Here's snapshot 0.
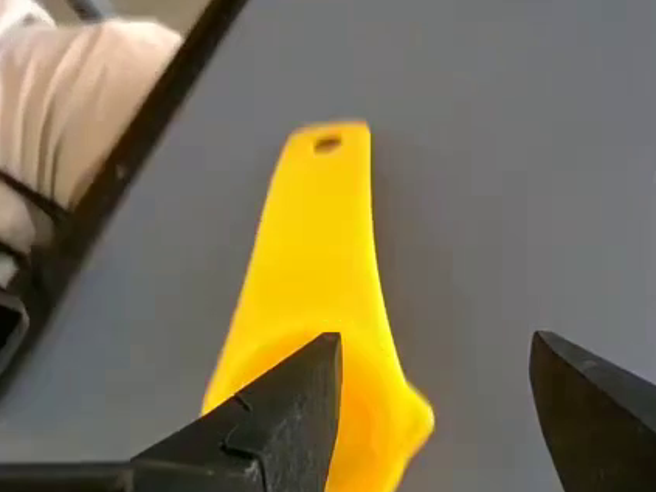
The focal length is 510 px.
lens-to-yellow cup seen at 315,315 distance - 11 centimeters
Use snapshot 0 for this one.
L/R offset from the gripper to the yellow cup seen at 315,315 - Left 3 centimeters
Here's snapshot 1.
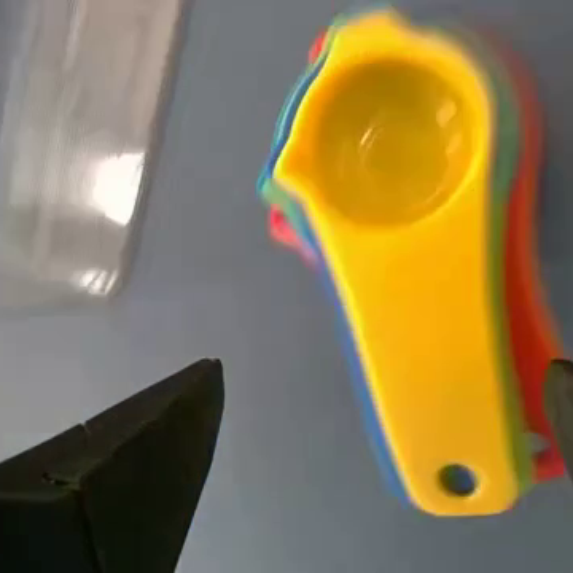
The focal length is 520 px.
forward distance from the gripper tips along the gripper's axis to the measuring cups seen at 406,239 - 3 centimeters
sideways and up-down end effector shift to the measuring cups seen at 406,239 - Right 1 centimeter and up 2 centimeters
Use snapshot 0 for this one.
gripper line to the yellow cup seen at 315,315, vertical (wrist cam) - Up 1 centimeter
